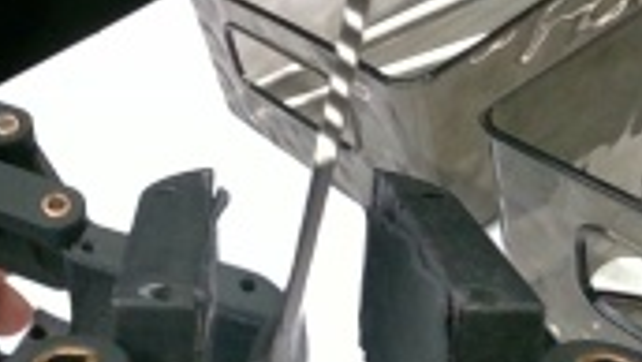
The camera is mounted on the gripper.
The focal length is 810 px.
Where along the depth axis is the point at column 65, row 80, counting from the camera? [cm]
Its depth is about 45.7 centimeters.
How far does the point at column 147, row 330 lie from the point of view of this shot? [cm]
It's roughly 7.3 centimeters from the lens.
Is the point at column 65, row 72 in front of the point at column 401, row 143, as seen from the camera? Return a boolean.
False
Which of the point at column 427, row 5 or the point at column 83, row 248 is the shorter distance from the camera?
I'd say the point at column 83, row 248.
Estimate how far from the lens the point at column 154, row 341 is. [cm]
The depth is 7.3 centimeters.
